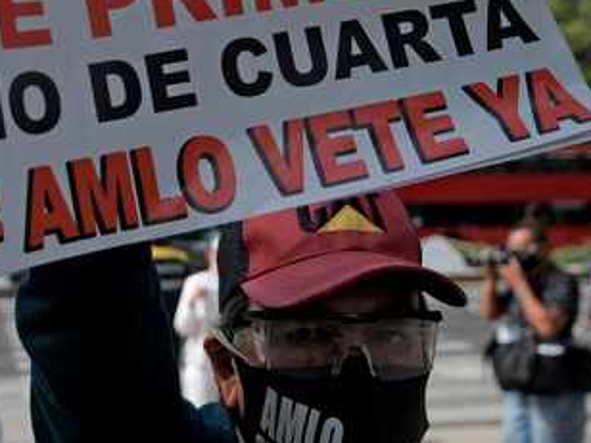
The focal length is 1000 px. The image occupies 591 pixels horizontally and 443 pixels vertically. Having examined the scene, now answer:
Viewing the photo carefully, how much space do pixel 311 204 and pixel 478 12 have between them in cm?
52

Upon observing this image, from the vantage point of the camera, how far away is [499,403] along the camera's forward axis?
1068cm

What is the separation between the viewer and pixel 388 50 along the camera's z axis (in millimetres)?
1618

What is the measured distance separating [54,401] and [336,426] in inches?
15.2

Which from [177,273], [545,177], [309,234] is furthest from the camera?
[545,177]

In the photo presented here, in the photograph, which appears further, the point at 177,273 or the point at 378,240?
the point at 177,273

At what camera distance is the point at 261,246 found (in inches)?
54.8

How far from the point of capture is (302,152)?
4.82ft

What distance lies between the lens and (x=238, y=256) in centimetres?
143

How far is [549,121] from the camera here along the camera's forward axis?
5.42ft

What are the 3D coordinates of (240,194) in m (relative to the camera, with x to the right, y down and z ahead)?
(-0.08, -0.04, 1.41)

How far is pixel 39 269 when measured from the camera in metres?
1.24

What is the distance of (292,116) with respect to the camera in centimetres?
150

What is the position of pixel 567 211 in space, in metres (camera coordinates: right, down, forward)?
(7.50, -0.37, 30.25)

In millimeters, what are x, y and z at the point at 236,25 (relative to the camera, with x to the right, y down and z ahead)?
(-88, -299, 1514)

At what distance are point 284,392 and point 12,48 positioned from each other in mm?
594

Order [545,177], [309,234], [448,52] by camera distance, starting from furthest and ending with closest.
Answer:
[545,177], [448,52], [309,234]

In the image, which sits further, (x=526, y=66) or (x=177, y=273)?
(x=177, y=273)

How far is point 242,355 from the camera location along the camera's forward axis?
1412 mm

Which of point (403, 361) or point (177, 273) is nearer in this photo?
point (403, 361)

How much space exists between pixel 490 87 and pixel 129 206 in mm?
652

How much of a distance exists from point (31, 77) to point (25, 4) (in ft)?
0.34

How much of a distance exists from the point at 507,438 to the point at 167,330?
14.3 ft
